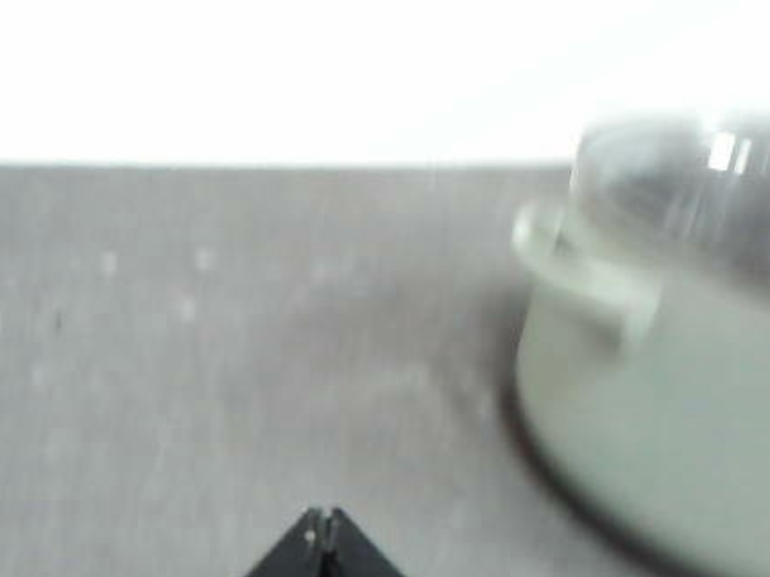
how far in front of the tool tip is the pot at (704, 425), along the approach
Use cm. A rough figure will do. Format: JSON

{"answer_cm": 16}

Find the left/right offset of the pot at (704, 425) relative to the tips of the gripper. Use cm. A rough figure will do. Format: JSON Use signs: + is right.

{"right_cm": 14}

